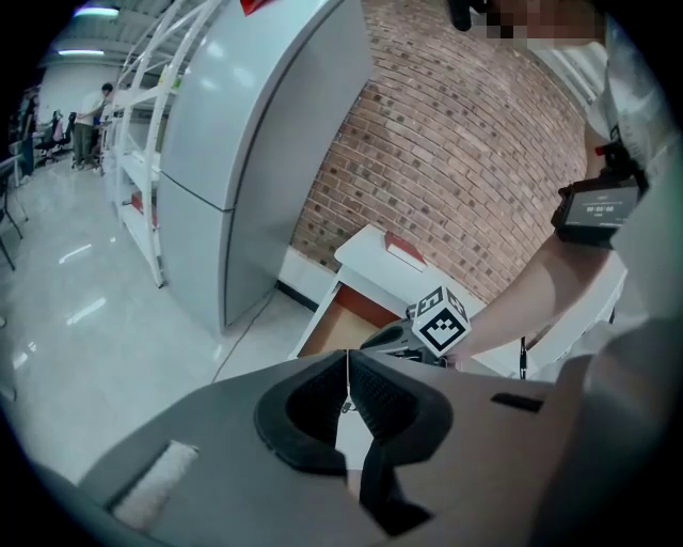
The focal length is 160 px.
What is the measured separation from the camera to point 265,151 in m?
0.39

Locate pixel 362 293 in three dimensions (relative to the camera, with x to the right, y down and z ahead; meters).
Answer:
(0.048, 0.064, 0.443)

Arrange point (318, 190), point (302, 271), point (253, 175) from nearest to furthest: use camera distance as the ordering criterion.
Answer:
point (253, 175) < point (318, 190) < point (302, 271)

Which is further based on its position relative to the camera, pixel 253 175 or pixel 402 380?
pixel 253 175

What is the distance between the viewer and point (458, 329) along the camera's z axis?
7.55 inches

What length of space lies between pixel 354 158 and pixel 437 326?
0.89 metres

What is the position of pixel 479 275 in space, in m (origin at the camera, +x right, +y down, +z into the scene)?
(0.843, 0.030, 0.836)

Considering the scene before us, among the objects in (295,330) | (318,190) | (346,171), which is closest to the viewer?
(346,171)

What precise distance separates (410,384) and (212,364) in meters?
0.94

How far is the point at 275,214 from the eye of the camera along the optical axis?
66.9 centimetres

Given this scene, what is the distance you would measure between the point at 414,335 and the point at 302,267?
94.5 cm

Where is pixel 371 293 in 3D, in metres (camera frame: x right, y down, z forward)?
(0.074, 0.063, 0.435)

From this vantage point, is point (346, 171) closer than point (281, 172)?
No

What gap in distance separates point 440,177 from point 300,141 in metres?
0.70

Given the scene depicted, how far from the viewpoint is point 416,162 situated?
2.318 ft

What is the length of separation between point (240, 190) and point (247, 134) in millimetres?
165

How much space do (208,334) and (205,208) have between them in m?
0.67

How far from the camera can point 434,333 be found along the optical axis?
0.20 meters

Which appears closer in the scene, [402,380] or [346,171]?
[402,380]

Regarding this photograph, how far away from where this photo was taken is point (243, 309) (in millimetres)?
844

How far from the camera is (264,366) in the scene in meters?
0.71

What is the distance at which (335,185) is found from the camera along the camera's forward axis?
851 millimetres

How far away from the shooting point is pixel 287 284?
3.757ft
